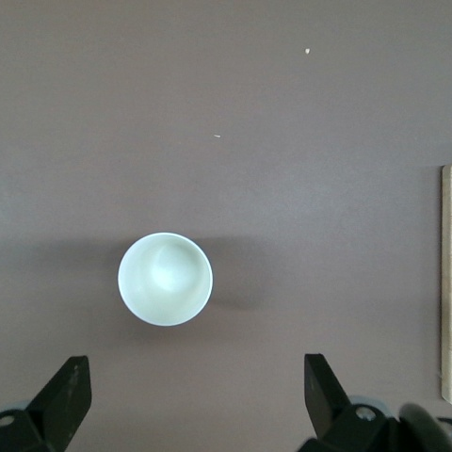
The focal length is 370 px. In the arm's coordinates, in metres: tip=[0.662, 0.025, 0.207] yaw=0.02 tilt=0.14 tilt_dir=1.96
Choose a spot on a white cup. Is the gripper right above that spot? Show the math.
White cup: at (165, 272)
Where the gripper would land: (218, 288)
Gap right in the image ≈ -0.055 m
Gap up in the image ≈ 0.017 m
Image right, in the arm's axes = (cos(yaw), sin(yaw)) = (cos(0.02), sin(0.02)) = (1.000, 0.020)
Image up, in the arm's axes = (-sin(yaw), cos(yaw)) = (-0.020, 1.000)
Move = gap right · image right + gap up · image up = -0.055 · (1.000, 0.020) + 0.017 · (-0.020, 1.000) = (-0.055, 0.016) m
Goal = tip + move = (0.662, 0.025) + (-0.055, 0.016) = (0.607, 0.041) m
Distance to move = √((-0.055)² + 0.016²) = 0.057 m
Lined up (within 0.02 m)? 0.057 ≥ 0.02, so no
